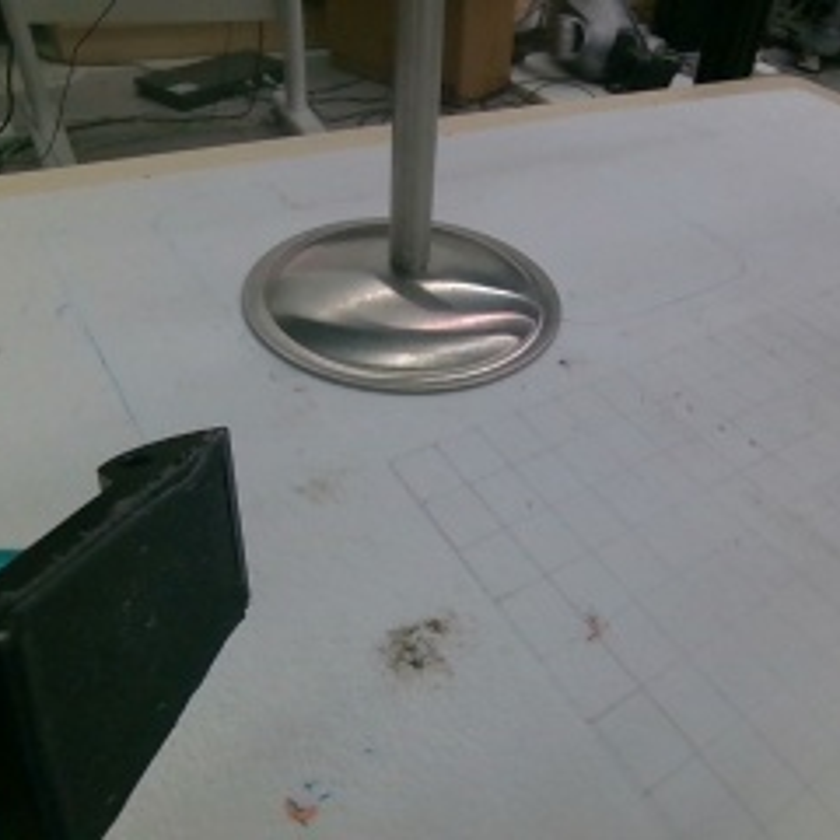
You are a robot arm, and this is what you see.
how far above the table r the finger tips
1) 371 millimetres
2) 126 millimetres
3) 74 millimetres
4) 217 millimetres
2) 126 millimetres
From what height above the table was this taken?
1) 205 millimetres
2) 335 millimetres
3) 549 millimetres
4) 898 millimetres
1) 205 millimetres
